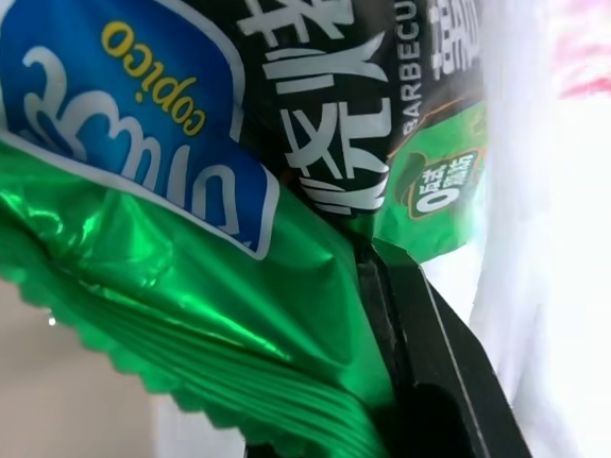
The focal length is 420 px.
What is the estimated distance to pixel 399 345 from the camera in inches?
2.49

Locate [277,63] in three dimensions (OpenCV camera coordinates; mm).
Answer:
(-4, -26, 65)

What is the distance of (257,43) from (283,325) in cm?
4.3

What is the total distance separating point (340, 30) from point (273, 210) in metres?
0.029

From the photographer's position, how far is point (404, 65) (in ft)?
0.217

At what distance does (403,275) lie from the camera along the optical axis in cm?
7.3

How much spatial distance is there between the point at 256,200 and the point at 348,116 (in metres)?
0.020

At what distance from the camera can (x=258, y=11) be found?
0.202 ft

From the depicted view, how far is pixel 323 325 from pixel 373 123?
0.108 ft

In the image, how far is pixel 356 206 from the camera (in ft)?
0.254

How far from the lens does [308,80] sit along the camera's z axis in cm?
6.6

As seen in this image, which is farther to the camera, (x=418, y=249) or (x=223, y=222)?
(x=418, y=249)

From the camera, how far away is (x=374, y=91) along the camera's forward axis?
6.6cm

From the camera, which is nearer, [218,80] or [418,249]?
[218,80]

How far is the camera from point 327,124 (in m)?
0.068

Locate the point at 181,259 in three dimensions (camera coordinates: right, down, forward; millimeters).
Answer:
(-18, 4, 62)

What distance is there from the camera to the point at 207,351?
2.41 inches

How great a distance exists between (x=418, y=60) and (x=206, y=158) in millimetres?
38

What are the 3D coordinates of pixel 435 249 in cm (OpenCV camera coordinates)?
(3.5, 0.5, 11.3)

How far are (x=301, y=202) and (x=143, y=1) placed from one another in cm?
3.8

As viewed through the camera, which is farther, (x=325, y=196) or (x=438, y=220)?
(x=438, y=220)
